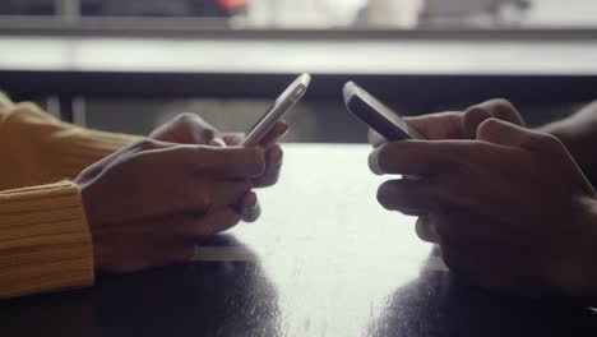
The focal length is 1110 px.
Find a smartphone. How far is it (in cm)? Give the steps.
Pixel: (378, 114)
Endpoints: (343, 89), (424, 138)
Size in pixels = √((424 - 343)² + (138 - 89)²) = 95 px
Real size ≈ 6.8 cm
Depth = focal length · real size / size in pixels = 1110 · 6.8 / 95 = 79.5 cm
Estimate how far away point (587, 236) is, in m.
0.78
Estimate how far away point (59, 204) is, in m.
0.82
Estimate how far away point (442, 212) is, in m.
0.81
